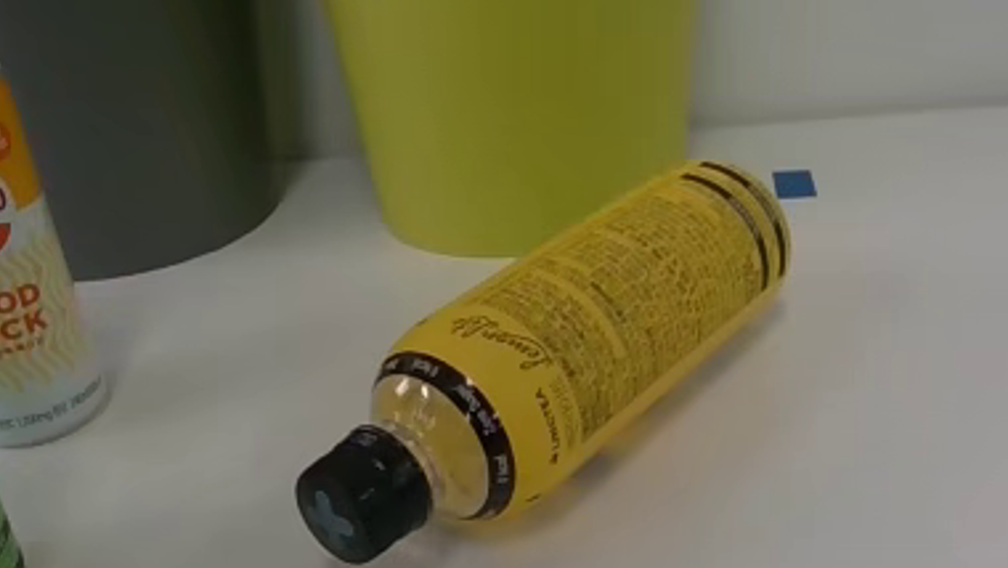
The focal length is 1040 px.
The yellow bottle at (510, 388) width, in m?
Width-wise, the yellow bottle at (510, 388) comes in at 0.06 m.
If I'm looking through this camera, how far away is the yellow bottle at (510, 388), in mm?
The estimated depth of the yellow bottle at (510, 388) from the camera is 282 mm.
